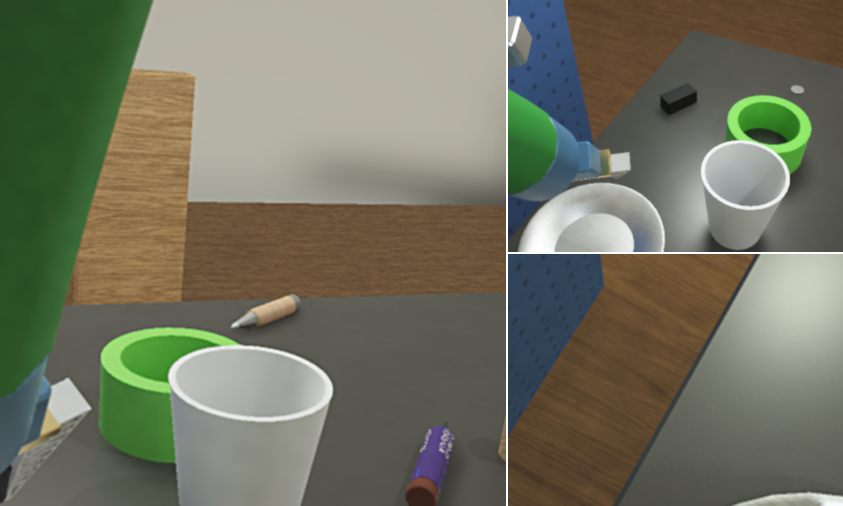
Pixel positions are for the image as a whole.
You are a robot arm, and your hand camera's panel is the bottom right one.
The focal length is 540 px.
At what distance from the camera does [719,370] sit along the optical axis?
0.210 m

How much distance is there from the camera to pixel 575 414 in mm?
1139

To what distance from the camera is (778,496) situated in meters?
0.181

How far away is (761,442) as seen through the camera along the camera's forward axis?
203 mm
